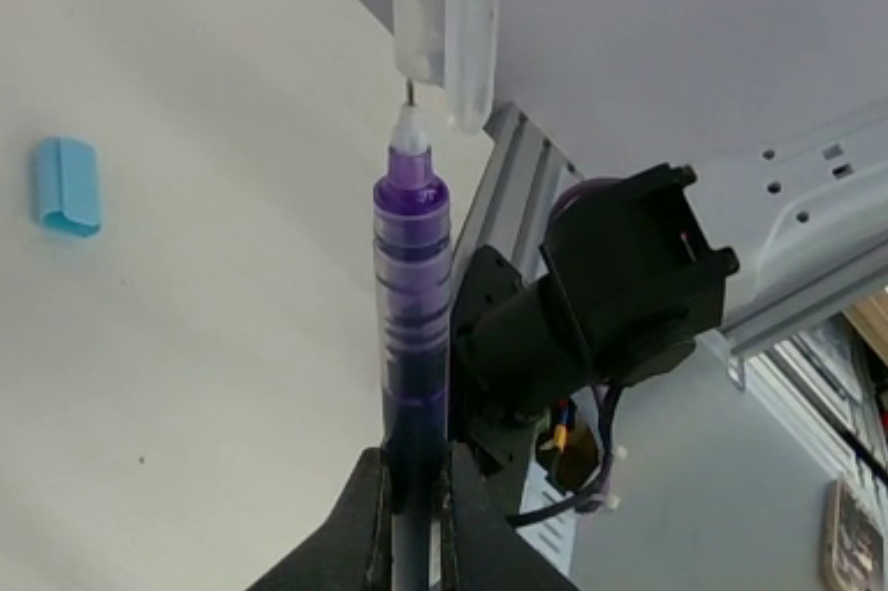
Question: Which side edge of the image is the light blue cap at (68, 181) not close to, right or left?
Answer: right

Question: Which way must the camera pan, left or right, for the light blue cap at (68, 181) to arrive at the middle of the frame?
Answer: left

